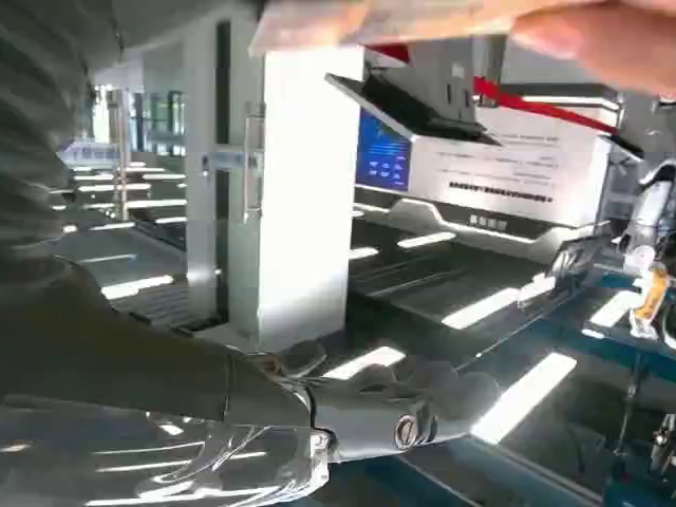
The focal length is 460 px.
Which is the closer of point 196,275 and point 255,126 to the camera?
point 255,126

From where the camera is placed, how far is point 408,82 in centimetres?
114.6

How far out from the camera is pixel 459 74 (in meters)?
1.164

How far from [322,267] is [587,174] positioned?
4454 millimetres

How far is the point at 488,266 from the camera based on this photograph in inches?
262.76

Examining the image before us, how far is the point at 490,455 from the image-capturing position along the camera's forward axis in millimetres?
2306

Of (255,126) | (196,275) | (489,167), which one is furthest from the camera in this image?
(489,167)

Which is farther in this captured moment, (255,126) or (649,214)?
(255,126)

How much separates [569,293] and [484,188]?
225.2 cm

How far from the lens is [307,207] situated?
143.53 inches

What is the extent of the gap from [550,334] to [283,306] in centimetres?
256.6

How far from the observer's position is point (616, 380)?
3654 mm

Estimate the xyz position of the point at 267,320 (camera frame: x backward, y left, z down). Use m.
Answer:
(-3.718, 0.554, 0.538)

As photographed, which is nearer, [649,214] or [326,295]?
[649,214]

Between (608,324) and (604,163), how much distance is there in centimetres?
289.4

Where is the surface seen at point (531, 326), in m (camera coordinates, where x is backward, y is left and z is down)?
(-4.048, -1.776, 0.673)

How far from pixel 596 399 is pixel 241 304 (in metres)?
2.952

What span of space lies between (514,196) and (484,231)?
708mm

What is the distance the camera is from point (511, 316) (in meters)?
4.521

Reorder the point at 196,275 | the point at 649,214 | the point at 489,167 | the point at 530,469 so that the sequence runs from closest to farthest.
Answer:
the point at 649,214 < the point at 530,469 < the point at 196,275 < the point at 489,167

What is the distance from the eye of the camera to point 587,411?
3255 mm

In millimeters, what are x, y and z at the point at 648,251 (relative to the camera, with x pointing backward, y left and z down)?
(-1533, -1102, -6)

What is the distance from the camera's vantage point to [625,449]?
1.872 metres
